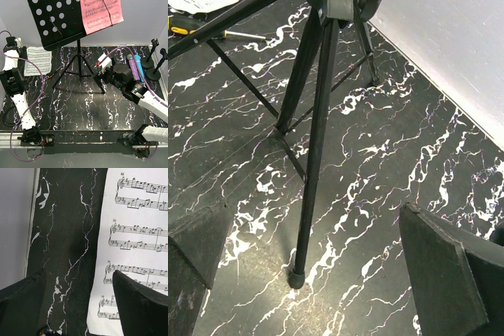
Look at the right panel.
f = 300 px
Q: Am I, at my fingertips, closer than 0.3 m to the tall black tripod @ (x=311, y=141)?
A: Yes
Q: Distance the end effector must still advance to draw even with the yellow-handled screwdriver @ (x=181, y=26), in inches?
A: 14.7 in
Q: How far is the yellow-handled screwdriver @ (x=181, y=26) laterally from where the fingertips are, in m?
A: Left 0.206 m
